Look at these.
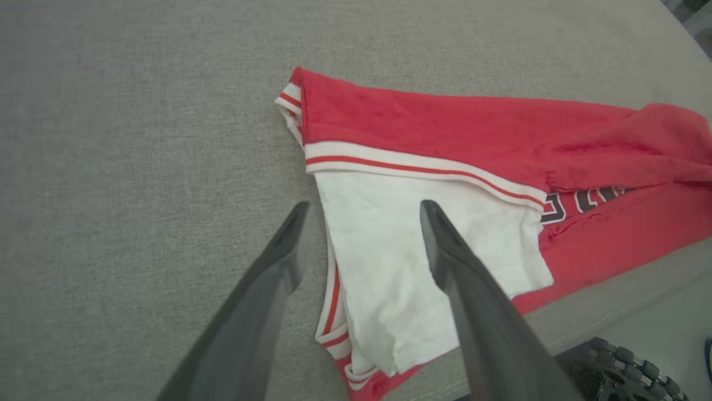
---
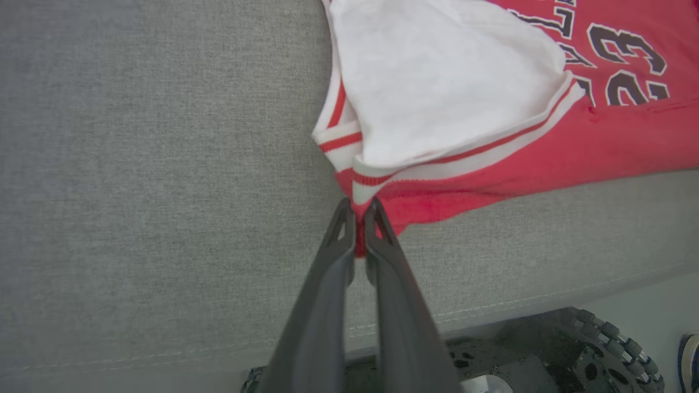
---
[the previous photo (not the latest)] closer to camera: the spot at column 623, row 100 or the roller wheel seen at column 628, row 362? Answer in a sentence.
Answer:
The nearer one is the spot at column 623, row 100.
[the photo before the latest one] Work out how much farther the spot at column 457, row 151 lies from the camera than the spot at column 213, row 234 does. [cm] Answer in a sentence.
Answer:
That's about 3.8 cm.
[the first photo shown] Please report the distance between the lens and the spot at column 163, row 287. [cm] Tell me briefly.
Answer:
Looks like 14.5 cm.
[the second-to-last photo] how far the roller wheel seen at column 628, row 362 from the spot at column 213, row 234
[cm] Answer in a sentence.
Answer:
I get 60.8 cm.
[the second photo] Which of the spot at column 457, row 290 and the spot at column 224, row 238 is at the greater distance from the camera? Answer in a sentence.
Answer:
The spot at column 457, row 290 is more distant.
